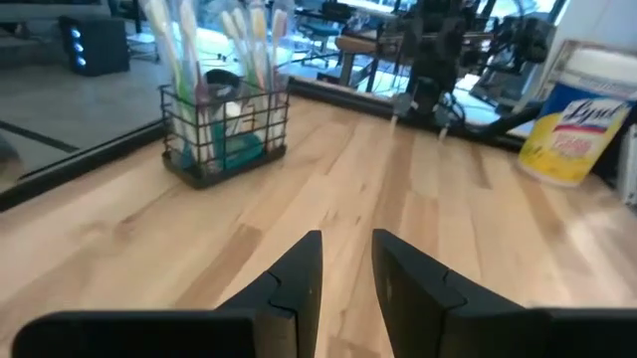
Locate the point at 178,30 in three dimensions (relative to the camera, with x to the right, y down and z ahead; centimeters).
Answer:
(-14.1, -15.1, 31.8)

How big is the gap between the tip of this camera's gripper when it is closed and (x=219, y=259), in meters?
0.218

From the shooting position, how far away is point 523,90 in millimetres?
2528

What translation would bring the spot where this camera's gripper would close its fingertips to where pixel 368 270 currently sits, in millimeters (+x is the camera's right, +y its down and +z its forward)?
(37, 67, 203)

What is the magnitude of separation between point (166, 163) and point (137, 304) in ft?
0.656

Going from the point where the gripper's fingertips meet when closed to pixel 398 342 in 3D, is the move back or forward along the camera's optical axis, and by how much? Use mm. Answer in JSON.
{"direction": "back", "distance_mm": 27}

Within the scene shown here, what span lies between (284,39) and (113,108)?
2.634 meters

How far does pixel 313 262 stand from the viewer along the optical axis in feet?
0.261

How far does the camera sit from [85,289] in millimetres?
245

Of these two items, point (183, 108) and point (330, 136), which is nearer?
point (183, 108)

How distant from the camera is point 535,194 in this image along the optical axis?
0.518m

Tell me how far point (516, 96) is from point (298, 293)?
3.049m

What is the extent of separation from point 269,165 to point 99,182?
20.4cm

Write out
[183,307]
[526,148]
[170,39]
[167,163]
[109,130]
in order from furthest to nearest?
[109,130], [526,148], [167,163], [170,39], [183,307]

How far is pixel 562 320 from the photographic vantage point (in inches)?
1.39

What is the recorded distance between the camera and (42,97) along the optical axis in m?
2.427

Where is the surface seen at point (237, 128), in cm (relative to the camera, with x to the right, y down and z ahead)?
(-10.2, -6.6, 39.7)

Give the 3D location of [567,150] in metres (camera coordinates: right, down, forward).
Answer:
(0.404, -0.051, 0.520)

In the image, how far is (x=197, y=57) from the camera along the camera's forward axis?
32.9cm

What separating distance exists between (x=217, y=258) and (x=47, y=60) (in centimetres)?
394.1

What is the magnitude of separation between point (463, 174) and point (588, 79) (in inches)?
8.90

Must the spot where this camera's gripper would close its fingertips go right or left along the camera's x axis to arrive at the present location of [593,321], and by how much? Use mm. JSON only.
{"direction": "right", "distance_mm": 20}

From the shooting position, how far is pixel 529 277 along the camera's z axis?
0.341 metres

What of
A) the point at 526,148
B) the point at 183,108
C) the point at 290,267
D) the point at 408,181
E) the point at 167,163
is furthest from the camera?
the point at 526,148

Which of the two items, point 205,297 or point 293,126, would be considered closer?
point 205,297

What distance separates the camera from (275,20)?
1.259ft
